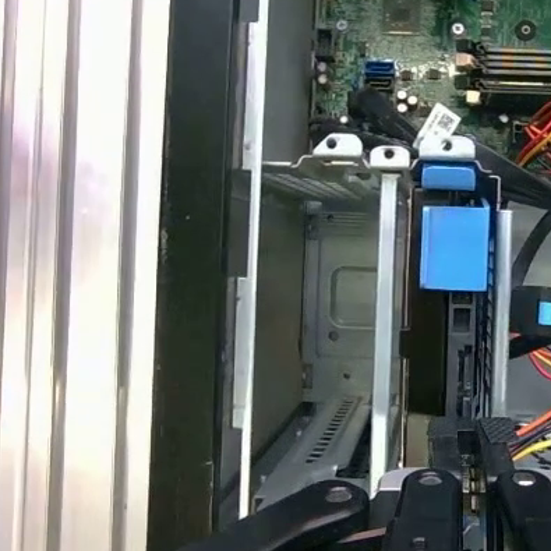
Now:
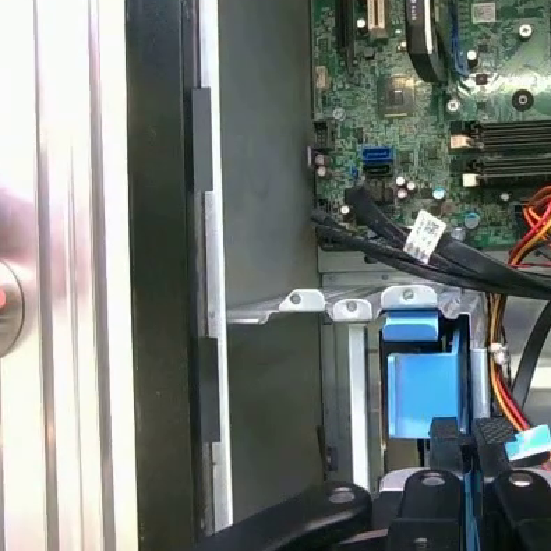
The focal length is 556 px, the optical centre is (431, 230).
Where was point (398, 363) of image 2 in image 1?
[431, 214]
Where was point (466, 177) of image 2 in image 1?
[469, 94]
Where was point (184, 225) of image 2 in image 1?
[229, 49]
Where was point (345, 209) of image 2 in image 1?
[344, 119]
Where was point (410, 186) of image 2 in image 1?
[412, 100]
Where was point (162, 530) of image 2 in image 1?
[181, 361]
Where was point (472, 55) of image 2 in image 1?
out of view
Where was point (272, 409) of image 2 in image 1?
[265, 299]
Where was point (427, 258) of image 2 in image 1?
hidden
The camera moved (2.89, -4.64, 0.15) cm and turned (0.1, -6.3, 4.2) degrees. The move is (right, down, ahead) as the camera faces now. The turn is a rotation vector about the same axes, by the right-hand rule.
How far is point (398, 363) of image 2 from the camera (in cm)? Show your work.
Same point in image 1: (431, 214)
Lens distortion: small
Without the rotation = (431, 214) rotated by (-0.1, 6.3, -4.2) degrees = (491, 213)
Parallax in y = 213 - 363 = -150 px
Pixels from centre = 213 - 230 = -17 px
Depth = (focal length * move down - pixels from centre * move ahead) / parallax = (556 * (-4.64) - (-17) * 0.15) / (-150) = (-2579.84 - (-2.55)) / (-150) = -2577.29 / (-150) = 17.2 cm
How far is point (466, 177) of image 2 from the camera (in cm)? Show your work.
Same point in image 1: (469, 94)
Lens distortion: small
Without the rotation = (469, 94) rotated by (-0.1, 6.3, -4.2) degrees = (521, 89)
Parallax in y = 89 - 177 = -88 px
Pixels from centre = 89 - 230 = -141 px
Depth = (focal length * move down - pixels from centre * move ahead) / parallax = (556 * (-4.64) - (-141) * 0.15) / (-88) = (-2579.84 - (-21.15)) / (-88) = -2558.69 / (-88) = 29.1 cm
